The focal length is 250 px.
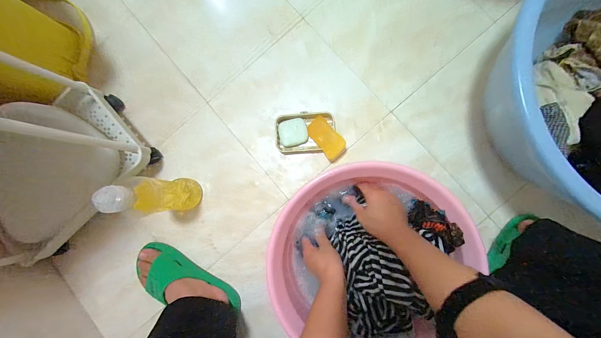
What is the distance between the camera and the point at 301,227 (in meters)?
0.496

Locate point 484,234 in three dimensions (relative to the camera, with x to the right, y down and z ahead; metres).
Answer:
(0.390, 0.138, 0.538)

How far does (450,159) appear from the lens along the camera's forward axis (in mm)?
534

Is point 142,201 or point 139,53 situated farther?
point 139,53

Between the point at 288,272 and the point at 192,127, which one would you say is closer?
the point at 288,272

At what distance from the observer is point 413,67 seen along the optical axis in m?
0.548

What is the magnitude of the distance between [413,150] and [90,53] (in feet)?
2.612

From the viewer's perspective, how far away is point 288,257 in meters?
0.488

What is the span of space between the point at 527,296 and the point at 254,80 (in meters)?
0.666

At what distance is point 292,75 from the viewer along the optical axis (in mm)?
588

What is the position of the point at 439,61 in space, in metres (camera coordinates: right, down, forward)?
(0.297, -0.229, 0.540)

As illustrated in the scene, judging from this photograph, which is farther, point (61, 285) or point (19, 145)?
point (61, 285)

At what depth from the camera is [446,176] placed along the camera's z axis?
1.769ft

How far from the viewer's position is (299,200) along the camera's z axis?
0.451m

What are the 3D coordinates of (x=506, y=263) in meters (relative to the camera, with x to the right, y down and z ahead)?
(0.378, 0.174, 0.466)

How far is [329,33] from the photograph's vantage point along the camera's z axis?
0.579 metres

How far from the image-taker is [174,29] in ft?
2.034

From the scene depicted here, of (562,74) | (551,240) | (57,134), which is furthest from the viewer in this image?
(562,74)

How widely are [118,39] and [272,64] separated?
0.392 m

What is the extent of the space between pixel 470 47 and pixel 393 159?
278 millimetres

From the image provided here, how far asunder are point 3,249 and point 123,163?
9.61 inches

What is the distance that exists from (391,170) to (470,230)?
157mm

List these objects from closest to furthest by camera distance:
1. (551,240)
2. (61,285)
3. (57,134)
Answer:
(57,134)
(551,240)
(61,285)
